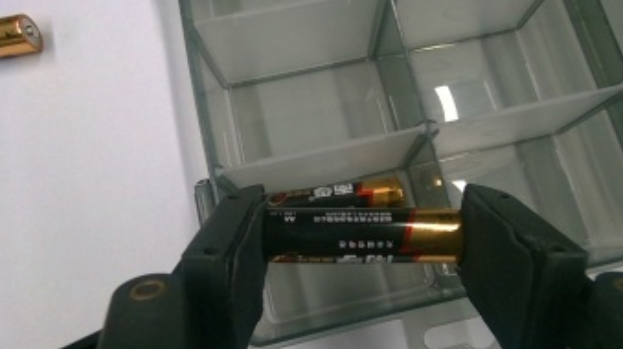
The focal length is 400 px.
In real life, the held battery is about 4.3 cm long.
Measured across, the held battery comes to 1.1 cm.
